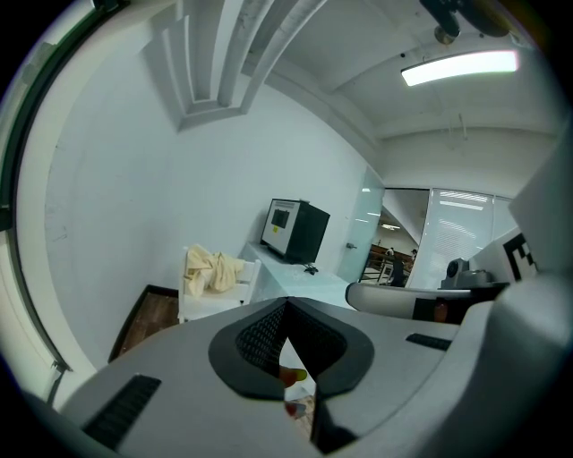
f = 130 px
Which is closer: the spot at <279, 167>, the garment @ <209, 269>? the garment @ <209, 269>
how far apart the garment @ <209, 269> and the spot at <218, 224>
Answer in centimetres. about 85 cm
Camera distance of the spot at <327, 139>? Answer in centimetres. about 160 cm
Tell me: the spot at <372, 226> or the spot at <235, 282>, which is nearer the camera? the spot at <235, 282>
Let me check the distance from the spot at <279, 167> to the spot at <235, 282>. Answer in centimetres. about 123 cm
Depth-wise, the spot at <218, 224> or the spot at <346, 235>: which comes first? the spot at <218, 224>
